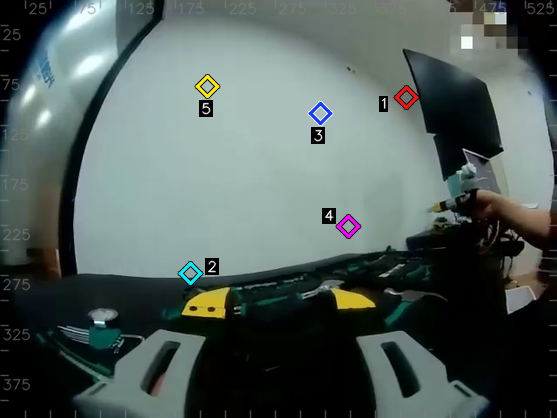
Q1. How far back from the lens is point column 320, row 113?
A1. 91.7 centimetres

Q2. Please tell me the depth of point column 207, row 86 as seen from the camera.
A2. 63.8 centimetres

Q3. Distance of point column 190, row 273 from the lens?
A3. 53.7 centimetres

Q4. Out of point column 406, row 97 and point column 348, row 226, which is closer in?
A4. point column 348, row 226

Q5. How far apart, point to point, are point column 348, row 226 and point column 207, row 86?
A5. 95.4 centimetres

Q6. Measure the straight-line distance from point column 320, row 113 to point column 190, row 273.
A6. 99.0 centimetres

